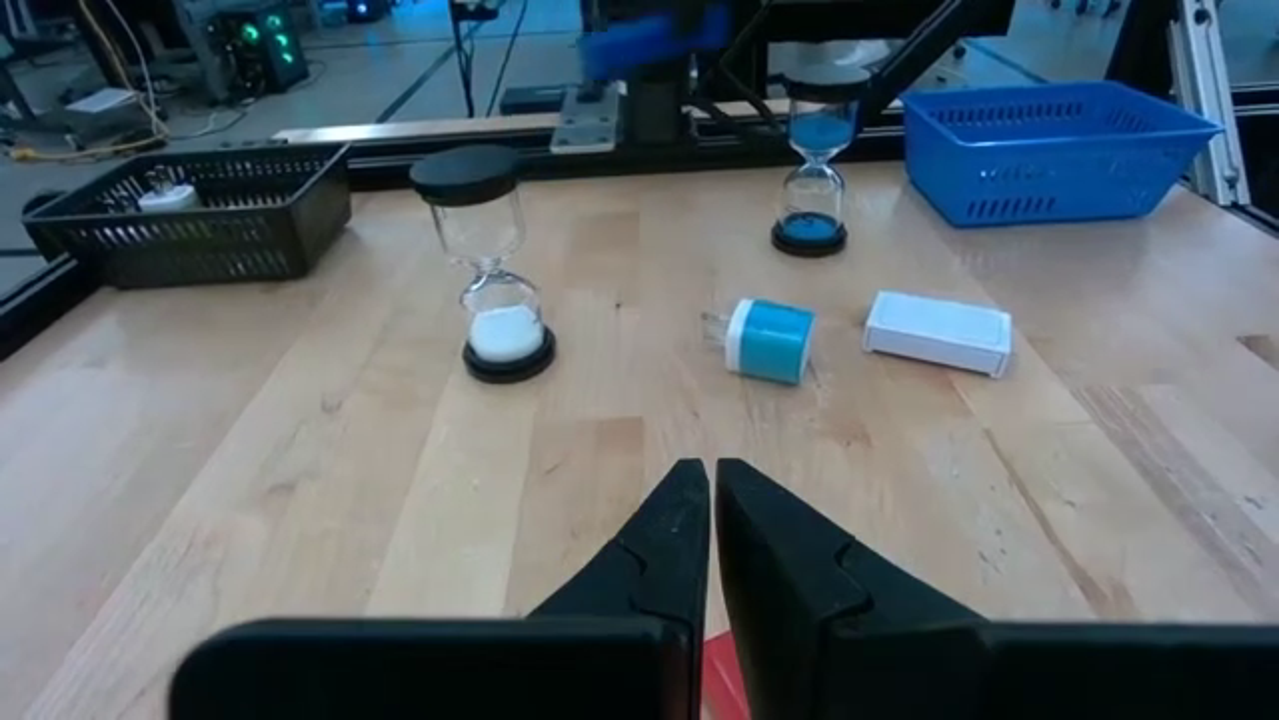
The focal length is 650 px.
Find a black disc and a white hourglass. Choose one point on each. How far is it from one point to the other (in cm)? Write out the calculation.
Black disc: at (796, 247), depth ≈ 38.8 cm
White hourglass: at (464, 177), depth ≈ 25.5 cm
Offset across the image ≈ 16.2 cm
Depth offset = 38.8 − 25.5 = 13.3 cm
Total distance = √(offset across the image² + depth offset²) = √(16.2² + 13.3²) = 21.0 cm
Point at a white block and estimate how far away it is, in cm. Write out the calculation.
Position in the image: (940, 331)
Edges: (870, 317), (1010, 346)
Apparent size = √((1010 − 870)² + (346 − 317)²) = 143 px
True size ≈ 6.1 cm
Depth = focal length × true size ÷ apparent size = 650 × 6.1 ÷ 143 = 27.7 cm
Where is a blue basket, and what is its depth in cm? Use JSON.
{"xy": [1042, 153], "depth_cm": 36.9}
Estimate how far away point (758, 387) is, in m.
0.295
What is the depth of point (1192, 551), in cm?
21.5
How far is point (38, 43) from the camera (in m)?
3.350
